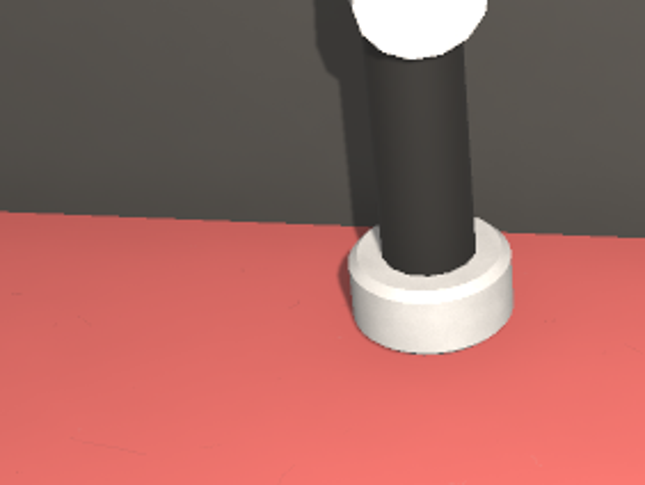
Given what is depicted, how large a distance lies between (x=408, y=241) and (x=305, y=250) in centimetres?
10.8

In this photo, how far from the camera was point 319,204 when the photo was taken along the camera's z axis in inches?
40.69

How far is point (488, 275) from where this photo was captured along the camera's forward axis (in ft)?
3.05

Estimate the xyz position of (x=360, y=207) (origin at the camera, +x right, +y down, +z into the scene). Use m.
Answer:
(0.018, -0.017, 1.029)

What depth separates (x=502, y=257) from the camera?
94.1 cm

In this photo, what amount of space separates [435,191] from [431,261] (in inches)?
1.43

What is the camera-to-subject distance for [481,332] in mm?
938

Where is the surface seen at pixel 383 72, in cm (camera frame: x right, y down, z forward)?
(2.5, -7.1, 88.2)

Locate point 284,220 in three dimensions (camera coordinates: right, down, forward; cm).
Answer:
(-1.9, -1.1, 104.3)

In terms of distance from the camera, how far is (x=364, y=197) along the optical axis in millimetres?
1026

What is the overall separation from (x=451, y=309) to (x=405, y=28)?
0.14m

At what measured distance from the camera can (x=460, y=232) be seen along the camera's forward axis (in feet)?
3.04

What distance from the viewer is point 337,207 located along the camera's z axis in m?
1.03

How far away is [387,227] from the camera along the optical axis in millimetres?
928

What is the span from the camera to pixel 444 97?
0.89 m
